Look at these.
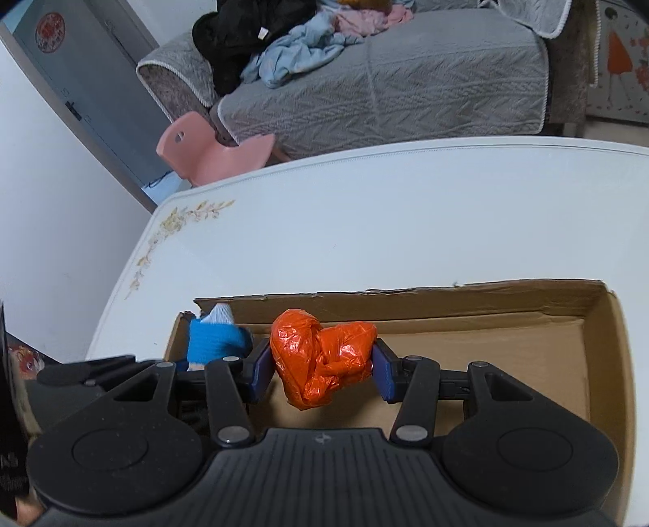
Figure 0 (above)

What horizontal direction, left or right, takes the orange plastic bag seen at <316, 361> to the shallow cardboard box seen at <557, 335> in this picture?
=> Right.
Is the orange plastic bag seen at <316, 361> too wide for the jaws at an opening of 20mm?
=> Yes.
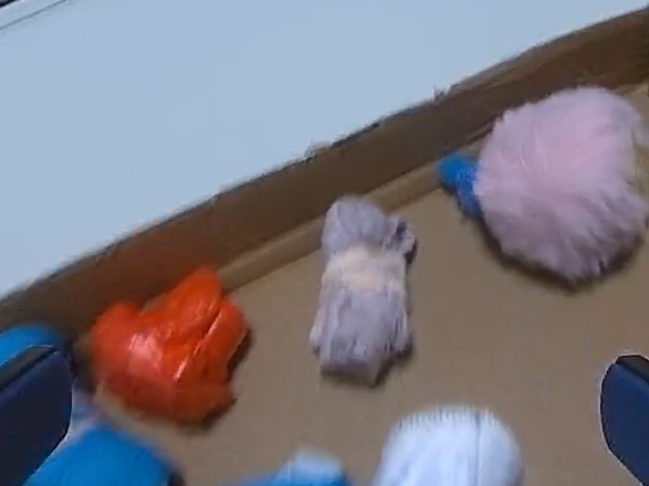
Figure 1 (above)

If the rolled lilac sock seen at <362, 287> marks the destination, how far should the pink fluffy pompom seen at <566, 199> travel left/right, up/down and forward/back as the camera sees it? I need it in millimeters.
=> Left by 65mm, then down by 28mm, then forward by 8mm.
